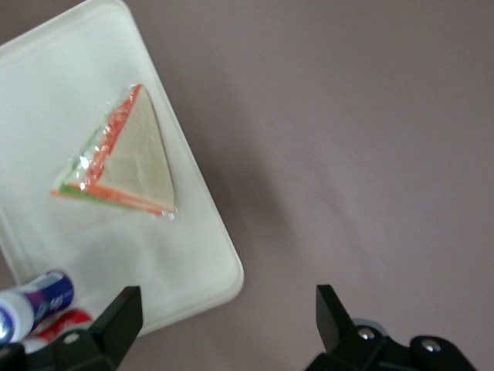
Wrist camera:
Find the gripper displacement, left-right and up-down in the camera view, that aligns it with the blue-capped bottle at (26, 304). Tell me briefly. Approximately 8.5 inches left and 3.3 inches down.
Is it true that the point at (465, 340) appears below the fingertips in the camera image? Yes.
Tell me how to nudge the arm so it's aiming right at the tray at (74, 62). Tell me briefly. Approximately 7.9 inches left and 6.9 inches up.
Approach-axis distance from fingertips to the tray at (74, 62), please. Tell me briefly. Around 8.7 inches to go.
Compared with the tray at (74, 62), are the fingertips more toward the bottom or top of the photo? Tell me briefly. The fingertips are closer to the bottom edge than the tray at (74, 62).
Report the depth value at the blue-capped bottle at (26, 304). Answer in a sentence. That's 11.7 inches.
